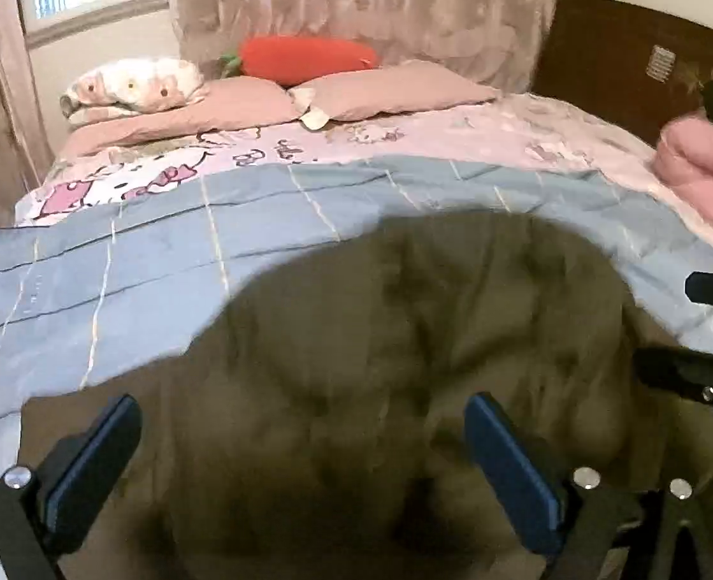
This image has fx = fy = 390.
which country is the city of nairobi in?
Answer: nairobi is in kenya.
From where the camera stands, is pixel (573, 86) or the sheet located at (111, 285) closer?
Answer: the sheet located at (111, 285)
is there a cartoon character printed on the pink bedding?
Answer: yes
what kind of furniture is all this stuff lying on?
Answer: a bed
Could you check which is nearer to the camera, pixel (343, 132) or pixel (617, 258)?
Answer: pixel (617, 258)
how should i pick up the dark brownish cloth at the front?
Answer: pinch a loose fold and lift gently
